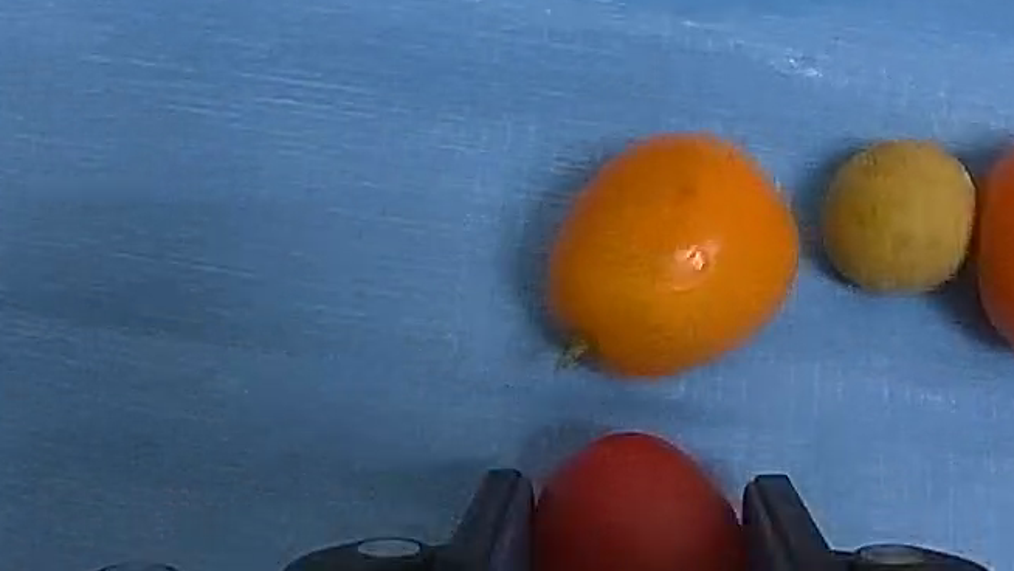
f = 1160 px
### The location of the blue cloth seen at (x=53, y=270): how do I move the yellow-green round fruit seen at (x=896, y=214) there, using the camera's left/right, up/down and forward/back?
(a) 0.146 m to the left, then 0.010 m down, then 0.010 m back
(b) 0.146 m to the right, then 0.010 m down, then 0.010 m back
(a) 0.146 m to the left, then 0.010 m down, then 0.010 m back

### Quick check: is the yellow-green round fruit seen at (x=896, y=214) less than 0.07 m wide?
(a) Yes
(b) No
(a) Yes

